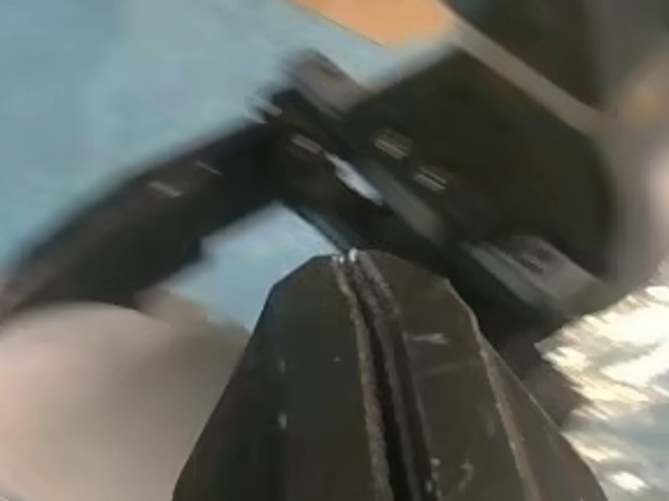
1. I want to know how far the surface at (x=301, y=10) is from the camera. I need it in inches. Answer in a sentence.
The surface at (x=301, y=10) sits 21.5 in from the camera.
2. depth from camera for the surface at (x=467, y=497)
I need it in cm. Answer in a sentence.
The surface at (x=467, y=497) is at a depth of 6.4 cm.
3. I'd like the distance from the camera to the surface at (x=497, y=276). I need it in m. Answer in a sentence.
The surface at (x=497, y=276) is at a depth of 0.158 m.
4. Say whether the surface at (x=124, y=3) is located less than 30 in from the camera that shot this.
Yes.
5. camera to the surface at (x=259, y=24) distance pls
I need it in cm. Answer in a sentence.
Along the camera's viewing axis, the surface at (x=259, y=24) is 49.7 cm out.
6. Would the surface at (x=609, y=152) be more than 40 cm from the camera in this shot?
No.
